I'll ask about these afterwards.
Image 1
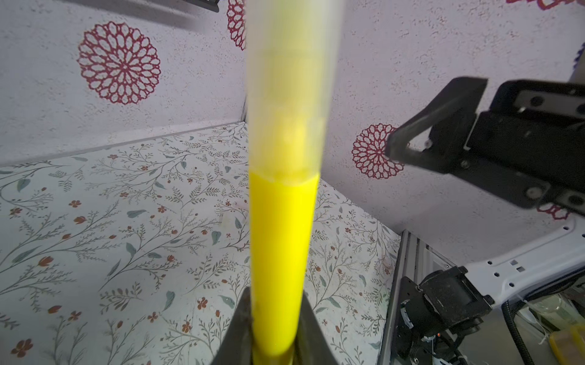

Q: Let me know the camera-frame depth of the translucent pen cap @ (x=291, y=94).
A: 34 mm
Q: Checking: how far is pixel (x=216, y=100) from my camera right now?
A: 753 mm
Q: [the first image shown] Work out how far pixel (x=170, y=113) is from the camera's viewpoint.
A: 642 mm
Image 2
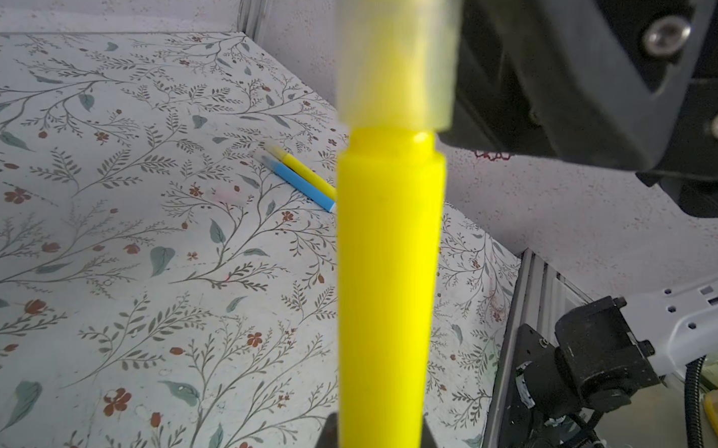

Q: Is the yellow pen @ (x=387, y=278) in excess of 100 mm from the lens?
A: No
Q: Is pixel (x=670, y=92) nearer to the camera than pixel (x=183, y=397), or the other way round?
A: Pixel (x=670, y=92)
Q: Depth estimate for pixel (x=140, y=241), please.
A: 337 mm
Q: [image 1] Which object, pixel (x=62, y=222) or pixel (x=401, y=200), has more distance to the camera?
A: Pixel (x=401, y=200)
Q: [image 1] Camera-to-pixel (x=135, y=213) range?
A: 403 mm
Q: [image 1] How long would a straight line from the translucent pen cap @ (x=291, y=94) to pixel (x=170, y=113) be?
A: 715 mm
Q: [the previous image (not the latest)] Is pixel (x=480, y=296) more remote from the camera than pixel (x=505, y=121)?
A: Yes
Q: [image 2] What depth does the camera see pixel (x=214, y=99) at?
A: 535 mm
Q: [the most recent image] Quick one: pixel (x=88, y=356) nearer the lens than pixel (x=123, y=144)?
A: Yes
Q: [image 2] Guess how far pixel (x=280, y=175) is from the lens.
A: 480 mm
